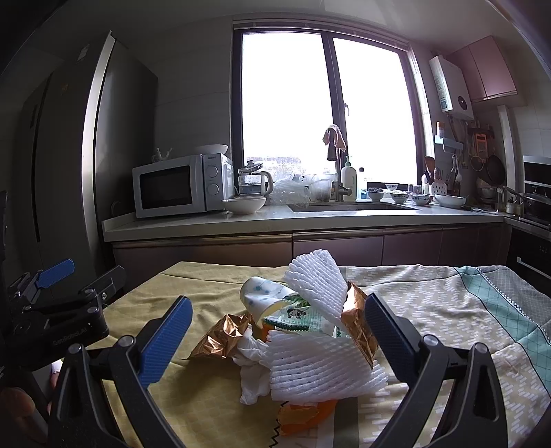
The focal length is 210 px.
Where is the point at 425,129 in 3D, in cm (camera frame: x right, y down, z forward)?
(116.4, -85.9, 119.3)

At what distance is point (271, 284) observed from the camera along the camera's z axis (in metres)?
0.32

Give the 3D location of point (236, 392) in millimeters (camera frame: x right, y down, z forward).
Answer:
(-42, 157, 173)

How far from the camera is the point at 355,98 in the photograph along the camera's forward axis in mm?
1189

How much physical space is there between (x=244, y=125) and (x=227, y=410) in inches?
55.39

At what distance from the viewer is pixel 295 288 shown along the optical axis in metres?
0.21

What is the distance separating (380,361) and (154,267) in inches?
29.68

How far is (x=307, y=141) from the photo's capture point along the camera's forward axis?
125.4 centimetres

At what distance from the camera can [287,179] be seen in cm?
119.5

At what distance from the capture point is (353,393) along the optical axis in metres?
0.14

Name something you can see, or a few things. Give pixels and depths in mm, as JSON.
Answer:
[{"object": "spotted paper cup", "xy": [261, 296], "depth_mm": 296}, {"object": "gold wrapper", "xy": [224, 336], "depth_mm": 212}]

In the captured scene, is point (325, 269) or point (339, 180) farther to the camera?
point (339, 180)

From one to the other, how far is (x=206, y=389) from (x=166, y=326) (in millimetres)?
153

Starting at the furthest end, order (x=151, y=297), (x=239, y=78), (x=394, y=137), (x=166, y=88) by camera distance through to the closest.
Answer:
(x=394, y=137) > (x=239, y=78) > (x=166, y=88) > (x=151, y=297)

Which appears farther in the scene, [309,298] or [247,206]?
[247,206]

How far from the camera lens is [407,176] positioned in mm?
1350

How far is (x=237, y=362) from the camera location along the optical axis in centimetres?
20.4

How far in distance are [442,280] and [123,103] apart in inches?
54.06
